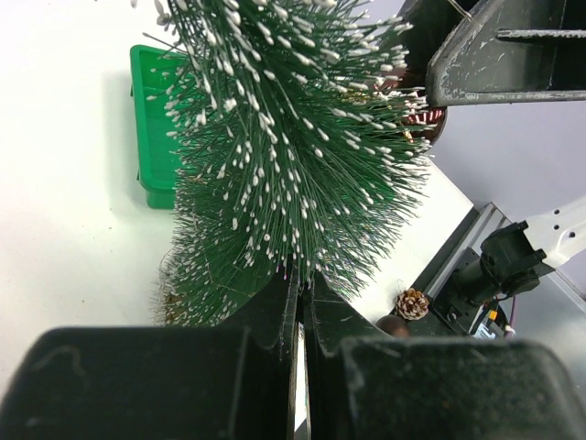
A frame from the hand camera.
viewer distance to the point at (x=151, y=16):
0.629m
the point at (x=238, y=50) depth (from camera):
0.103m
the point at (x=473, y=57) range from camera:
0.124m
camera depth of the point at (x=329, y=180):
0.127m
